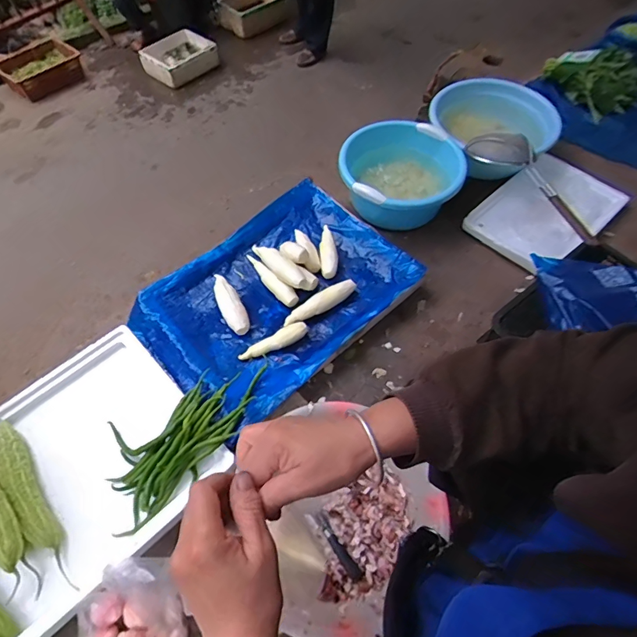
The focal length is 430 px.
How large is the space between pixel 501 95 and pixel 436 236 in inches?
28.48

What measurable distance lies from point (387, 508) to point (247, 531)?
636mm

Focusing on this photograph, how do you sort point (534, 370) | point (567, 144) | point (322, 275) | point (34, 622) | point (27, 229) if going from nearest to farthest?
point (534, 370) → point (34, 622) → point (322, 275) → point (567, 144) → point (27, 229)

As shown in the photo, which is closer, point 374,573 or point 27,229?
point 374,573

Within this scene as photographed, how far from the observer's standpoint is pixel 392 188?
1302 millimetres

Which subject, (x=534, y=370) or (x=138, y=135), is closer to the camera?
(x=534, y=370)

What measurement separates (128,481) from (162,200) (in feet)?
5.723

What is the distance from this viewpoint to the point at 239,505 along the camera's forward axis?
0.314 meters

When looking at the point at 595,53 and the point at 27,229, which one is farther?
the point at 27,229

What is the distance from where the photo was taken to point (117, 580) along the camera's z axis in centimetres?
70.3

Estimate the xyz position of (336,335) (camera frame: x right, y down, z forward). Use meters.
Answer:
(0.045, 0.041, 1.052)

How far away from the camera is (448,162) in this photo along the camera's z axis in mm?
1290

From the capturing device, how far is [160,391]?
0.947m

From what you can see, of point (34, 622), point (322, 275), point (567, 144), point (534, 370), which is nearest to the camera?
point (534, 370)

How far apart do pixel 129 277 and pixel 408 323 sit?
58.38 inches

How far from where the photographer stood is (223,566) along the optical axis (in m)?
0.283

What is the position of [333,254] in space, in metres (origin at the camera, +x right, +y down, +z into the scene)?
(0.040, -0.170, 1.143)

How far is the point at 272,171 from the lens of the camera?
2298 mm

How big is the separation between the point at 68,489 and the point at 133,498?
13.7 cm

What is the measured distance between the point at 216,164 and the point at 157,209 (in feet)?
1.308

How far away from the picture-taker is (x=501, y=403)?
0.347 m

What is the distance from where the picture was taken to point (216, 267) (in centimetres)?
113.9

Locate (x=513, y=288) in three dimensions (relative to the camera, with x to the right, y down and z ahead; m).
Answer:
(0.539, -0.083, 1.181)
